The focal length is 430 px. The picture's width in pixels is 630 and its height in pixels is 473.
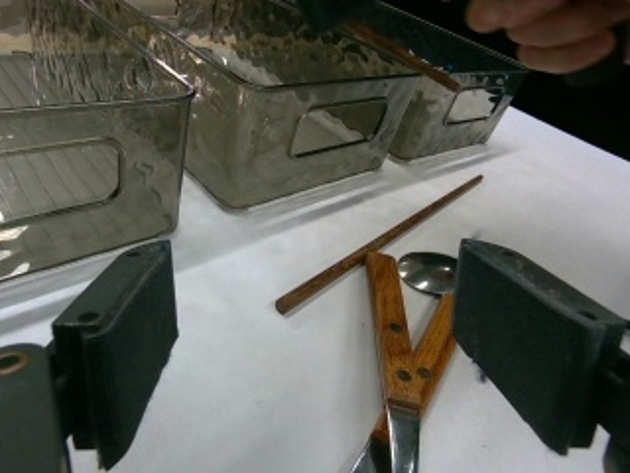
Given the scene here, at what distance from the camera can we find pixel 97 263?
0.188 metres

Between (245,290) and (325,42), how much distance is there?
0.805ft

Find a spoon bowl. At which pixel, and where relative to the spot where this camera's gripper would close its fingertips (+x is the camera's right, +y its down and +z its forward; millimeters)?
(426, 270), offset (61, 13, 135)

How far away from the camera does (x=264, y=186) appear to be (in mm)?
247

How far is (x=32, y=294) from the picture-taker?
0.546 ft

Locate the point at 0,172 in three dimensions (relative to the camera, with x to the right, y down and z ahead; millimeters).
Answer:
(-169, -35, 215)

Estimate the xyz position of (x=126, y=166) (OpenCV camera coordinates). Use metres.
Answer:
(-0.078, -0.029, 0.172)

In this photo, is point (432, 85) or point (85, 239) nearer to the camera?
point (85, 239)

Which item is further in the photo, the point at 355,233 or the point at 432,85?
the point at 432,85

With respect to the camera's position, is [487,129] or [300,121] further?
[487,129]

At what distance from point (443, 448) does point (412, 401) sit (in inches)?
1.12

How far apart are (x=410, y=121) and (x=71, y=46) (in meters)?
0.245

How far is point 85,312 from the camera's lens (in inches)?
2.55

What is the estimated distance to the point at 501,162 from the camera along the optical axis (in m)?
0.414

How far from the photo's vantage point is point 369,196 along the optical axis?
11.88 inches

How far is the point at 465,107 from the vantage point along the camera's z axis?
0.366 m

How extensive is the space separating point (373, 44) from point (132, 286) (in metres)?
0.302

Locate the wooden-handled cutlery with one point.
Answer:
(390, 326)

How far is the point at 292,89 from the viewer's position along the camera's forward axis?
0.693 feet
